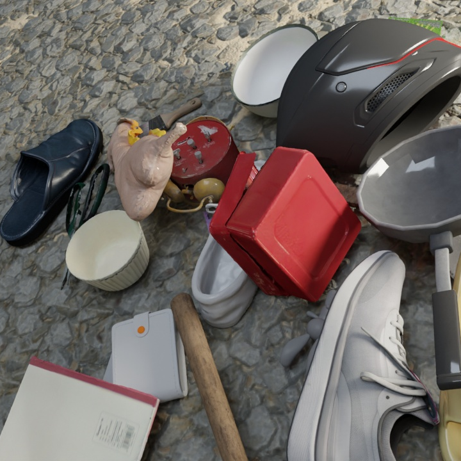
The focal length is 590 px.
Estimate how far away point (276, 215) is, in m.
0.632
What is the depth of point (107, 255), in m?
0.798
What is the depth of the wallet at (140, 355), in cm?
73.3
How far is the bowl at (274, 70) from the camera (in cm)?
90.3
